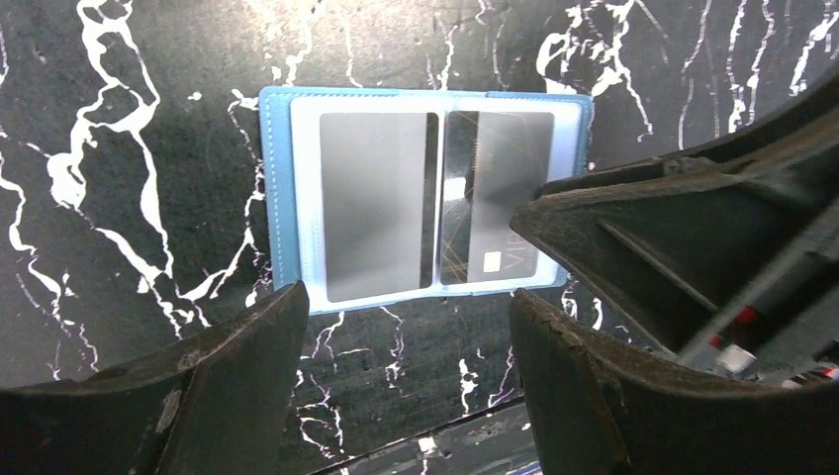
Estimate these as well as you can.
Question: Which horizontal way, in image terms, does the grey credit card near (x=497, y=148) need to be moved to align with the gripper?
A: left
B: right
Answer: A

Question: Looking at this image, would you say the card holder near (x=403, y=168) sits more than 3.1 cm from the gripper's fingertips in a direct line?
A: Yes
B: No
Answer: A

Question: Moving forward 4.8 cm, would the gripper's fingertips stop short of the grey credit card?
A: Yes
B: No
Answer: A

